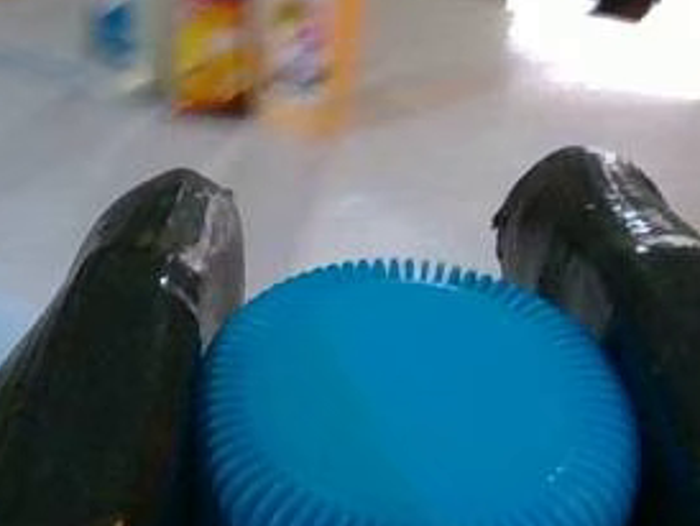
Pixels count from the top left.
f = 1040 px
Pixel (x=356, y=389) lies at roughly 0.069 m from the camera.
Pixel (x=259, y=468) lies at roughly 0.065 m from the camera.
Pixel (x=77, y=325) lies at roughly 0.069 m from the camera.
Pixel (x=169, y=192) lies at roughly 0.086 m from the camera.
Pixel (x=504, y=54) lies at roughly 0.846 m from the camera.
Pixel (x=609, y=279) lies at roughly 0.077 m from the camera.
